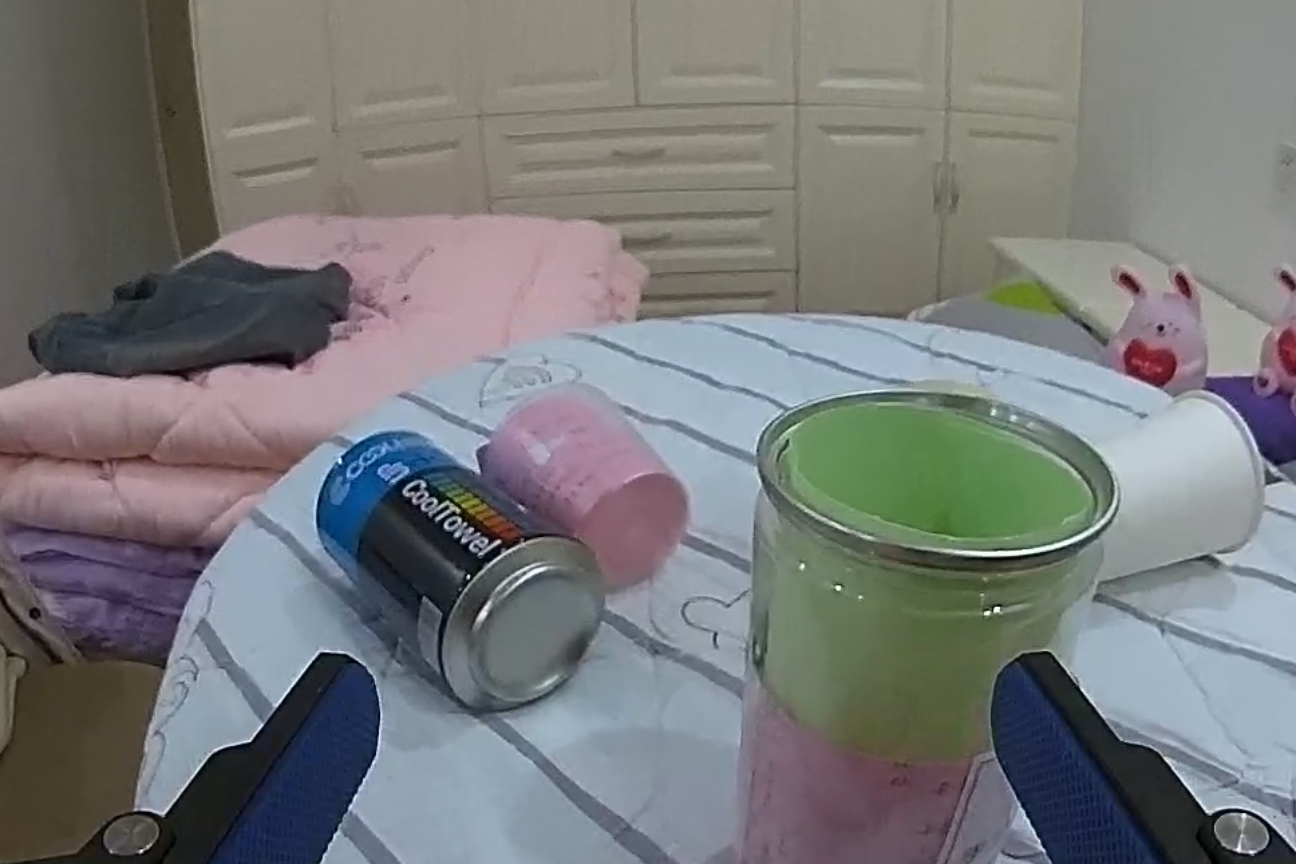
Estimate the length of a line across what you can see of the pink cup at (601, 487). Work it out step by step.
Actual span ≈ 8.6 cm
Endpoints: (513, 409), (672, 550)
Apparent span = √((672 - 513)² + (550 - 409)²) = 213 px
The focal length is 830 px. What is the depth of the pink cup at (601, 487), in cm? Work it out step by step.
Depth = focal length · actual span / apparent span = 830 · 8.6 / 213 = 33.5 cm
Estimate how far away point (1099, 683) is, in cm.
25.4
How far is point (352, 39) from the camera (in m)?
1.816
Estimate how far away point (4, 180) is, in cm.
203.8
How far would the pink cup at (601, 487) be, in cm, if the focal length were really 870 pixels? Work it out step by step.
Depth = focal length · actual span / apparent span = 870 · 8.6 / 213 = 35.1 cm
